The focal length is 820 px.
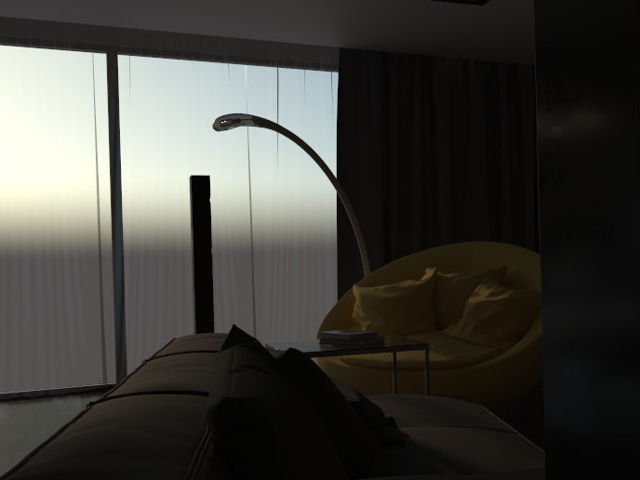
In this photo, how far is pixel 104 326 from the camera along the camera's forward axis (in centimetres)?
615

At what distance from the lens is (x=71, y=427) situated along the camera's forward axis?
4.71 feet

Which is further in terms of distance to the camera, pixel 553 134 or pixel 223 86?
pixel 223 86

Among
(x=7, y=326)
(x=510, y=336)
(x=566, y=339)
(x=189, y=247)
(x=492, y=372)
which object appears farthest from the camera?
(x=189, y=247)

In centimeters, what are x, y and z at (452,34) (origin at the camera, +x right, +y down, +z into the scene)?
(95, -148, 585)

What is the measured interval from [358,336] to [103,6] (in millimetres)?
3003

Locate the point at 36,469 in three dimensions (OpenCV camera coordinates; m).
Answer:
(-0.35, 0.29, 1.09)

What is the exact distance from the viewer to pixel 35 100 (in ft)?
20.0

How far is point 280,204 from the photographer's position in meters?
6.61

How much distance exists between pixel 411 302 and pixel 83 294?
2571 millimetres

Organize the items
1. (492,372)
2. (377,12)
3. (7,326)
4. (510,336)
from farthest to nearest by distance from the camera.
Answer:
(7,326) → (377,12) → (510,336) → (492,372)

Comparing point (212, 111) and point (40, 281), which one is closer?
point (40, 281)

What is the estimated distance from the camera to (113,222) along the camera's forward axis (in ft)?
20.4

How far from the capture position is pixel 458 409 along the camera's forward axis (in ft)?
8.66

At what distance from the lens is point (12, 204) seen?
6.00m

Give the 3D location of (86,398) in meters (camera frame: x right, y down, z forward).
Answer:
(-1.57, 1.09, 5.86)

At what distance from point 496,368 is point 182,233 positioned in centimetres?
305

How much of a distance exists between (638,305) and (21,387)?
20.2ft

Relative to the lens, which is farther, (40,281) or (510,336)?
(40,281)

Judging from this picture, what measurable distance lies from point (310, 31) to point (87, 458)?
5002 mm

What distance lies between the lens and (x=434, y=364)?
421 centimetres

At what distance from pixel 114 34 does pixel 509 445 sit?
16.4ft

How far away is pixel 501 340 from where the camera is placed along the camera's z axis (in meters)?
4.34
